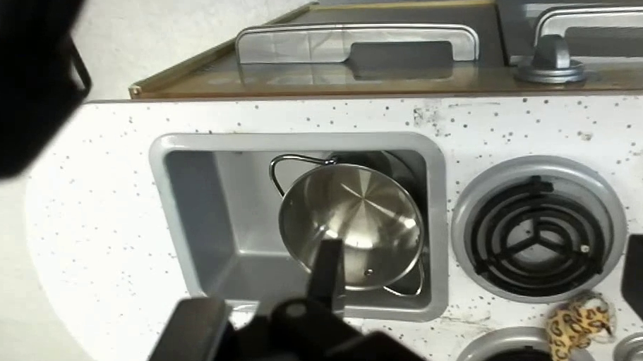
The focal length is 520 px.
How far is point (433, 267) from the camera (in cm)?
44.9
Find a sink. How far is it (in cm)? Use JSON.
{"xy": [437, 237], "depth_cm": 43.2}
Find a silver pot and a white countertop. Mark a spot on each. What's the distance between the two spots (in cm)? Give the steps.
Silver pot: at (353, 223), depth ≈ 45.0 cm
White countertop: at (116, 223), depth ≈ 48.2 cm
Gap across the image ≈ 22.4 cm
Depth gap = 48.2 - 45.0 = 3.2 cm
Distance = sqrt(gap across the image^2 + depth gap^2) = sqrt(22.4^2 + 3.2^2) = 22.6 cm
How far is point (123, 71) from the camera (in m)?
1.030
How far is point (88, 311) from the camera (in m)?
0.542
